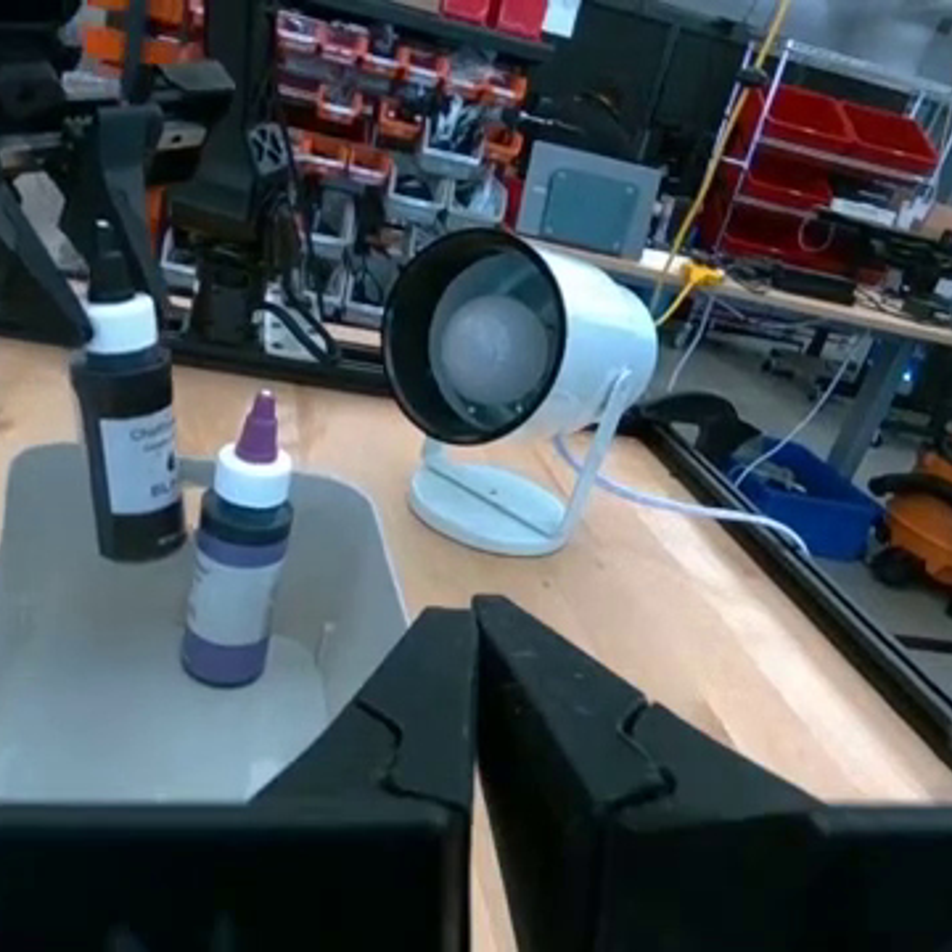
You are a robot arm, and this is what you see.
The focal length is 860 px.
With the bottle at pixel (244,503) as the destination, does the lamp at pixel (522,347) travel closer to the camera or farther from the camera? Closer
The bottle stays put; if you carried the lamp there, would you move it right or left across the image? Left
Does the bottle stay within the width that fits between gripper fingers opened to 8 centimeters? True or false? True
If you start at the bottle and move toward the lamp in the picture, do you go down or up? Up
